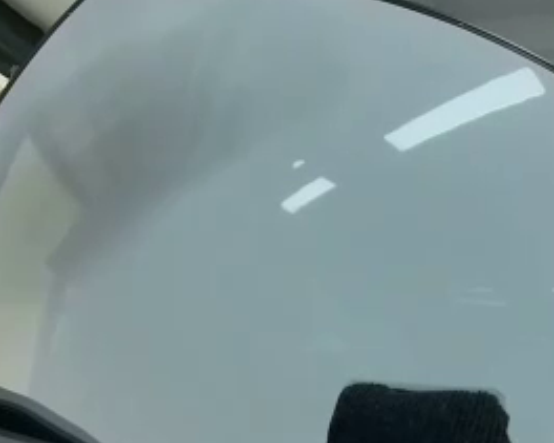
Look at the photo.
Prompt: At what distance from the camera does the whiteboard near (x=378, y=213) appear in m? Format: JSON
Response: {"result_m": 0.31}

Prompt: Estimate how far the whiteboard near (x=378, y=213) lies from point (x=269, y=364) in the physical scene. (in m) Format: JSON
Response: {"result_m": 0.17}

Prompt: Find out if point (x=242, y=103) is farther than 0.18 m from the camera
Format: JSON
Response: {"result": true}

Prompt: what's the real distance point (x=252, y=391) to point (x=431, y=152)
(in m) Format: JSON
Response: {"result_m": 0.30}

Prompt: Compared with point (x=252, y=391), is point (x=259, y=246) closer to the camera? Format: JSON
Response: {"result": false}

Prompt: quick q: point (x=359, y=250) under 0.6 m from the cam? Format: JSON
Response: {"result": true}

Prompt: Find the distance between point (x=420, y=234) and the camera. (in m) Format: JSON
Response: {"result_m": 0.29}

